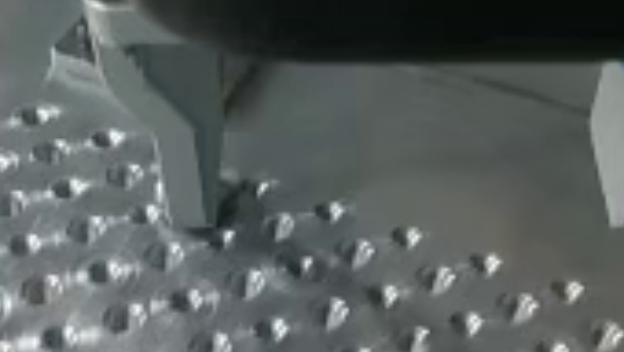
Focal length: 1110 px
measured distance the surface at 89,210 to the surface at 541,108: 0.130 meters
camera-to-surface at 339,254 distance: 0.267 meters
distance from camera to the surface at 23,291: 0.248 meters
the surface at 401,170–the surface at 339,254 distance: 0.035 meters
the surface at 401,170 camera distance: 0.289 meters
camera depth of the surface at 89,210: 0.267 meters
